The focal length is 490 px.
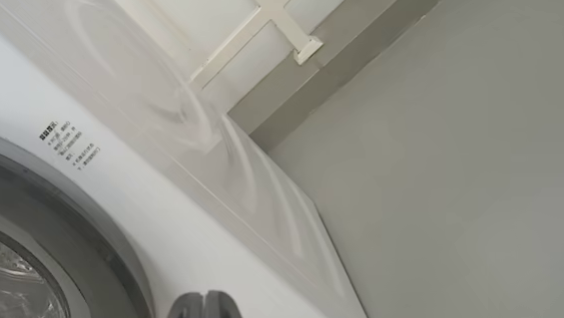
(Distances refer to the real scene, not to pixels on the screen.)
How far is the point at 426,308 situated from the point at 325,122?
2.104 feet

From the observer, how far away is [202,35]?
4.362ft

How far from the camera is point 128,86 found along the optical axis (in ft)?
1.711

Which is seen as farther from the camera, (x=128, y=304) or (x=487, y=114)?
(x=487, y=114)

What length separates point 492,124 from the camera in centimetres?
83.6

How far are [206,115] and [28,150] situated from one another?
1.078 feet

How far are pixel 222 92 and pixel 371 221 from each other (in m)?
0.693

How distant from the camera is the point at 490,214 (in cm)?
70.5

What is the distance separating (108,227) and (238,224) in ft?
0.451

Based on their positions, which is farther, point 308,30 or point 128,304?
point 308,30

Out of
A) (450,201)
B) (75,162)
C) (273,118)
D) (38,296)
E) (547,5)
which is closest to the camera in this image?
(75,162)

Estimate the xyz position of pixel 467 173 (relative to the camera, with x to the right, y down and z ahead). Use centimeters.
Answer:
(26.8, 2.6, 79.6)

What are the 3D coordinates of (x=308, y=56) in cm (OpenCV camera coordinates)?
(5.5, -24.2, 131.8)

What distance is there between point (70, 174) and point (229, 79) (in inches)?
39.65

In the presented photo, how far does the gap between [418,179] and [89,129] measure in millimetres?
595

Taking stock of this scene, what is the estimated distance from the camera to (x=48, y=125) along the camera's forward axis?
0.395 meters

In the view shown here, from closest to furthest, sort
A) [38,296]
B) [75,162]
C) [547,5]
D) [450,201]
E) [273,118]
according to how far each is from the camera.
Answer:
[75,162], [38,296], [450,201], [547,5], [273,118]

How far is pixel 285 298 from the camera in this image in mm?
511

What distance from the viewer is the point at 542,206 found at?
661 millimetres

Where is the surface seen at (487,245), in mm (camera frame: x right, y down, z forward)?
(258, 112, 670)

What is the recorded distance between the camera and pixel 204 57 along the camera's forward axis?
1.343 meters

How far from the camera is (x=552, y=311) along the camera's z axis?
546mm
